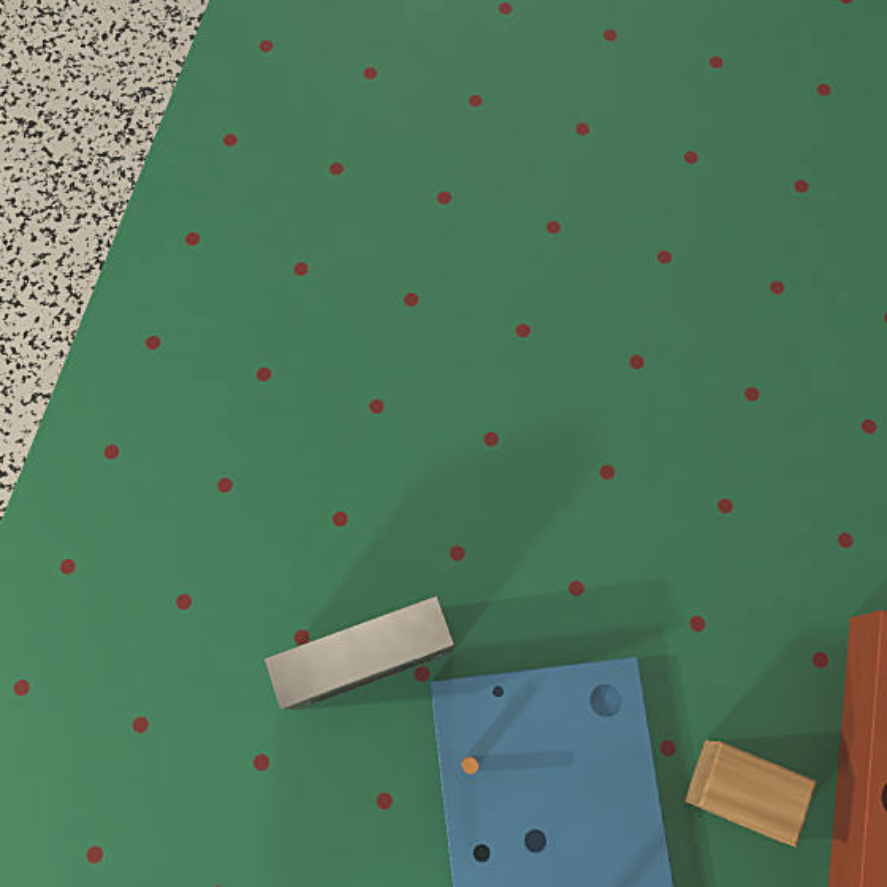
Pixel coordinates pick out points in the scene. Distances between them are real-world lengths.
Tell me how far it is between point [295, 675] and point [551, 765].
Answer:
About 12.2 cm
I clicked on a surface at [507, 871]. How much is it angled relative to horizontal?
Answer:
About 0 deg
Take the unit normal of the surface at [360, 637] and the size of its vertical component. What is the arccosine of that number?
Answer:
About 0 deg
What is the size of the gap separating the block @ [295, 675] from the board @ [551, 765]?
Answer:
About 0.9 cm
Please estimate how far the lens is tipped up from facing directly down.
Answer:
About 14 deg
